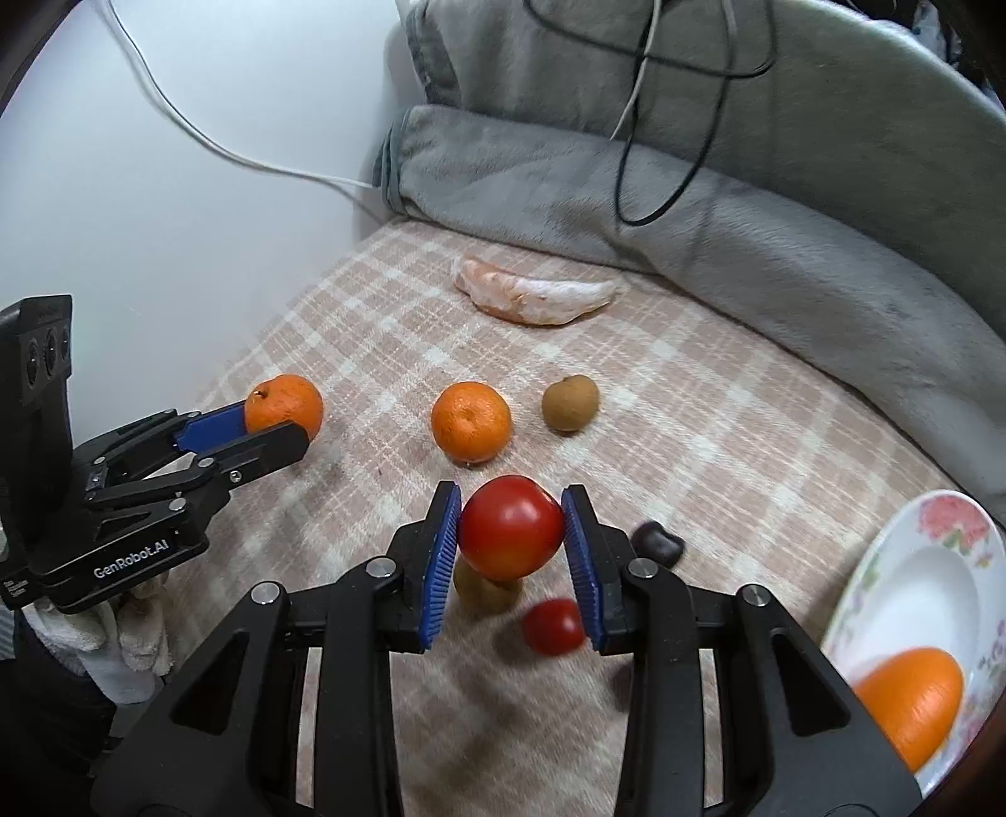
If the photo is trimmed a little at a time from the top, which of the small tomato located at [553, 626] or the brown kiwi-like fruit located at [570, 404] gets cut off first?
the brown kiwi-like fruit
Is `depth(the brown kiwi-like fruit located at [570, 404]) - depth(the red tomato located at [510, 526])` negative or positive?
positive
If a second camera were placed far out along the first camera's view direction, facing back at it, which object would it see as more distant, the red tomato located at [510, 526] or the brown kiwi-like fruit located at [570, 404]?
the red tomato
